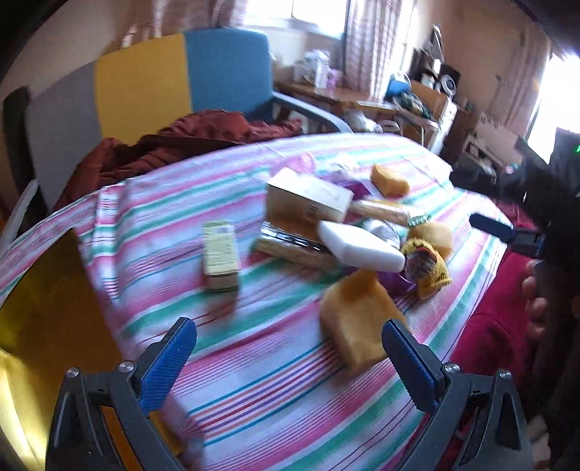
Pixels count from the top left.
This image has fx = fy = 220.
Depth estimate for the yellow sponge, please. Reply in plain English. -> As far as I can tell, the yellow sponge is 0.161 meters from the camera.
What's the actual width across the small green-yellow box at (220, 255)? Reply in plain English. -> The physical width of the small green-yellow box at (220, 255) comes out to 0.036 meters.
The cream box at (308, 198) — depth? Reply in plain English. -> The cream box at (308, 198) sits 0.251 meters from the camera.
whats closer to the camera the small green-yellow box at (220, 255) or the striped bedspread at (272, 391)
Reply in plain English. -> Of the small green-yellow box at (220, 255) and the striped bedspread, the camera is closer to the striped bedspread.
